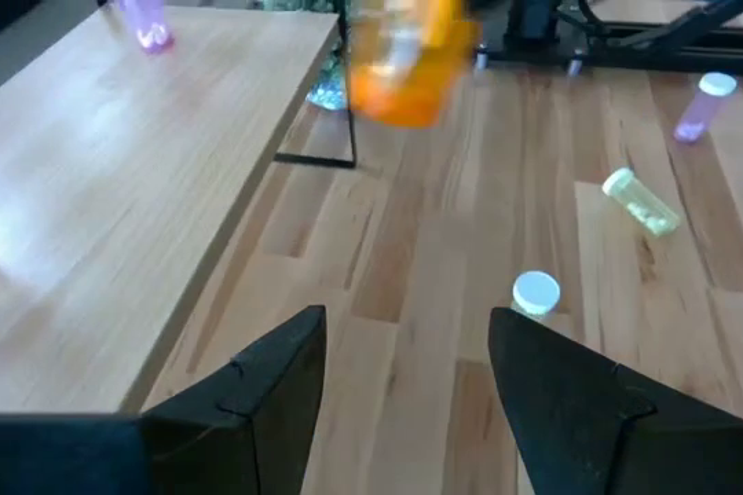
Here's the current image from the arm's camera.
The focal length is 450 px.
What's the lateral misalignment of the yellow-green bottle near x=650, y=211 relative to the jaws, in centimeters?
Right 21.9 cm.
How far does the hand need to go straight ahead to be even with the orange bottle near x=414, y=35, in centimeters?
Approx. 4.1 cm.
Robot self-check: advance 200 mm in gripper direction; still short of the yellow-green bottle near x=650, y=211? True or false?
True.
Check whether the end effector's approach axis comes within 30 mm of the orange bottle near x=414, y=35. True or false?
False.
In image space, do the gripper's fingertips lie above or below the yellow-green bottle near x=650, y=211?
Below.
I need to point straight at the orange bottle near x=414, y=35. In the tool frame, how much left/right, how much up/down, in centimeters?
Right 0.1 cm; up 7.0 cm.
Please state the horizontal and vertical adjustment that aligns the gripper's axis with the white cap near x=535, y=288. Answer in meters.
Right 0.087 m; down 0.058 m.
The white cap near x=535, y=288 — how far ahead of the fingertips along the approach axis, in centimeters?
Approx. 15.2 cm.
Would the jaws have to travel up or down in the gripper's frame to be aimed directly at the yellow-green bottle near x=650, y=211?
Down.
